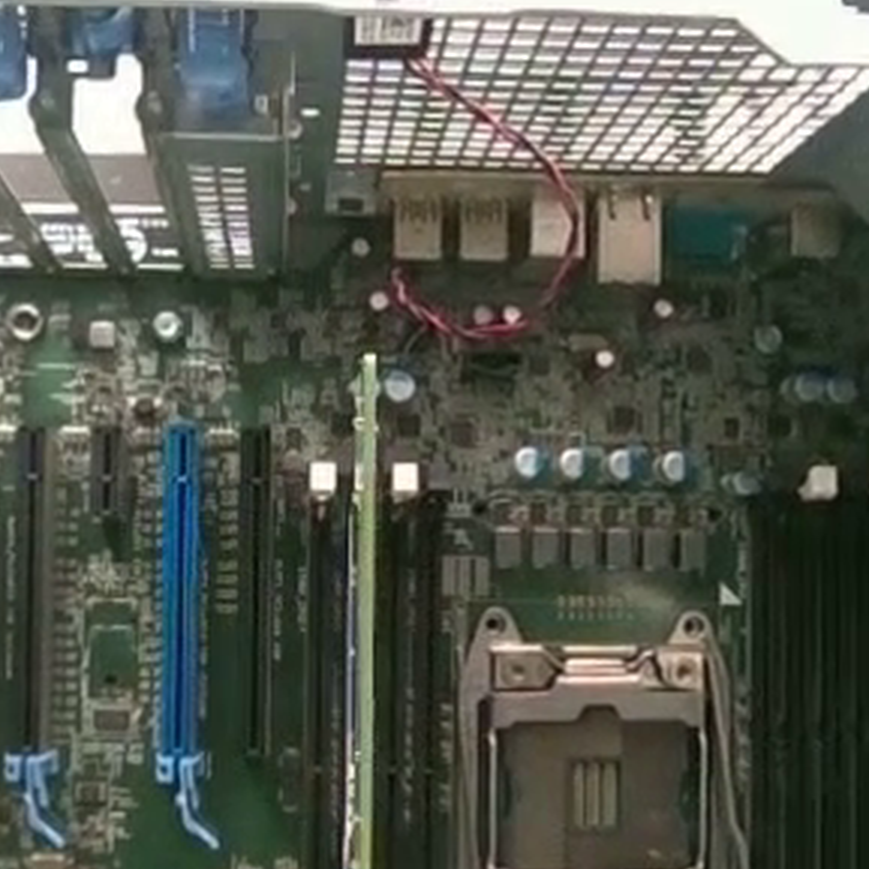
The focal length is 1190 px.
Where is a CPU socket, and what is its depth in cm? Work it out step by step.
Pixel: (596, 822)
Endpoints: (458, 791), (732, 795)
Apparent span = √((732 - 458)² + (795 - 791)²) = 274 px
Real span ≈ 7.7 cm
Depth = focal length × real span / apparent span = 1190 × 7.7 / 274 = 33.4 cm
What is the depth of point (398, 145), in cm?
28.5
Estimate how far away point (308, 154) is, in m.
0.293
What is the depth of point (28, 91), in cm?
22.5
